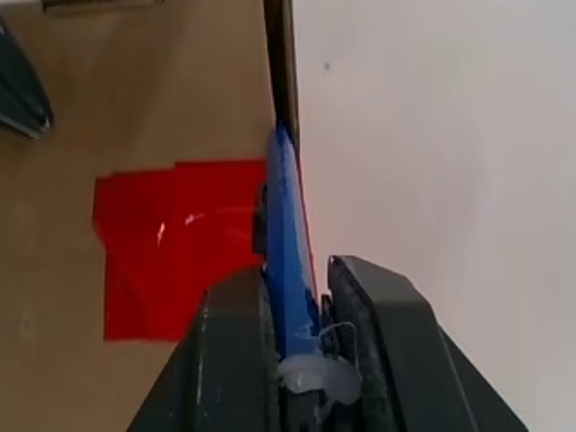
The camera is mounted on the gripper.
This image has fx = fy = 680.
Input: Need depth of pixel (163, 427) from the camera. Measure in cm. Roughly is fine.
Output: ~6 cm
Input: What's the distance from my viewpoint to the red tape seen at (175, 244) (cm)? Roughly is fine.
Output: ~15 cm
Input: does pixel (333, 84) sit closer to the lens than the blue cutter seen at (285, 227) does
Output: no
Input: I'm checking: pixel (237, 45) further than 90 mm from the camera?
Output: yes
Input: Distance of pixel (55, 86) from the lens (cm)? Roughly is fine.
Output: ~15 cm
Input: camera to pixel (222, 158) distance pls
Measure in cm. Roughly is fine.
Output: ~15 cm
